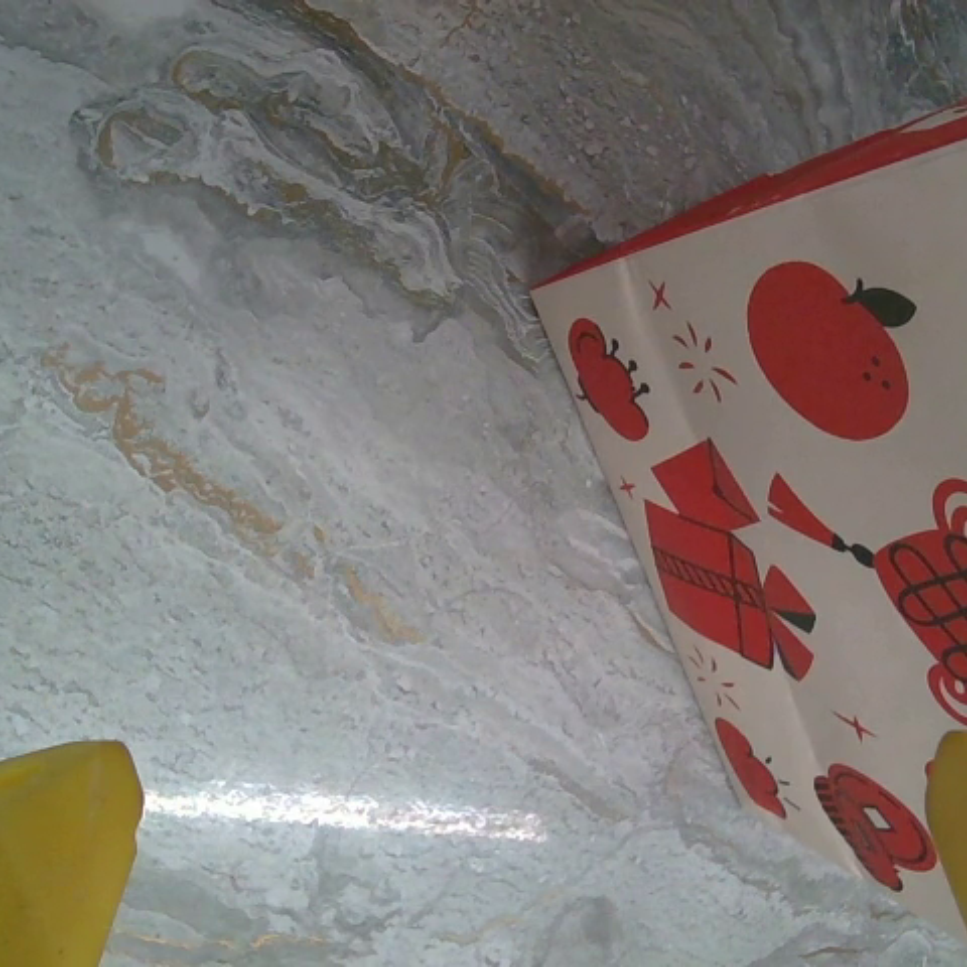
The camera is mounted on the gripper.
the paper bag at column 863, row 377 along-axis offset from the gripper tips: 73 mm
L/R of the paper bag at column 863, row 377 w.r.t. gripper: Right
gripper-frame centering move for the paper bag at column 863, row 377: 62 mm to the right, 26 mm up
